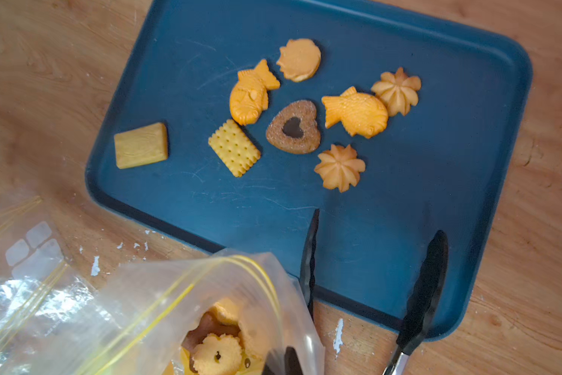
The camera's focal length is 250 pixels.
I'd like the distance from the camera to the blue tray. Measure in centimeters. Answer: 23.5
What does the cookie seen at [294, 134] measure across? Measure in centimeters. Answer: 4.9
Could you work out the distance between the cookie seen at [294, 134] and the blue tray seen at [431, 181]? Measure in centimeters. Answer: 13.5
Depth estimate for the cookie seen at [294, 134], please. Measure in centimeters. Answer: 24.3
